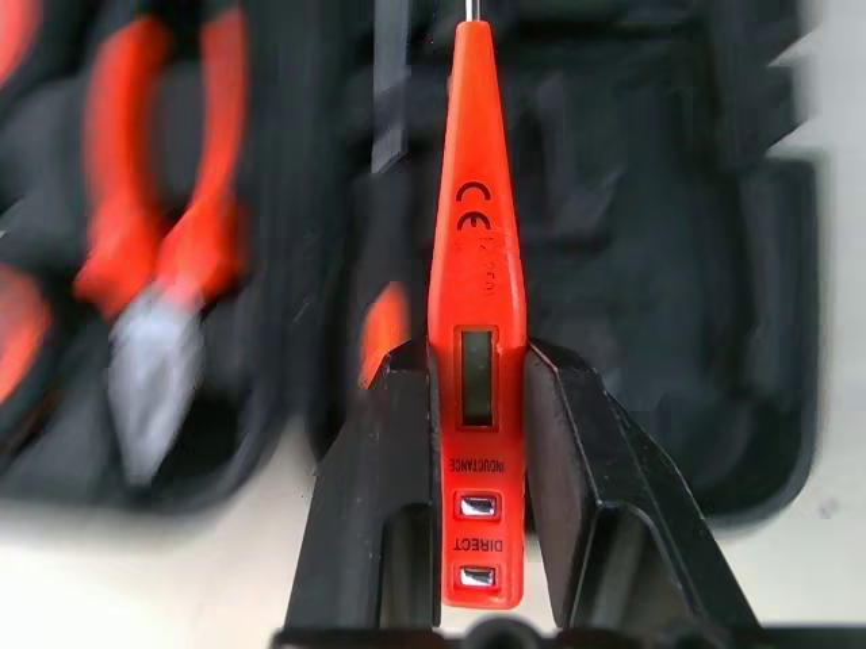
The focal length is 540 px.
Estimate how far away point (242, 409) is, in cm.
15.2
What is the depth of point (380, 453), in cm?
6.4
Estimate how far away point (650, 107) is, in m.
0.173
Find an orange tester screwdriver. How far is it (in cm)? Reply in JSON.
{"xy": [476, 323], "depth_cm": 8.9}
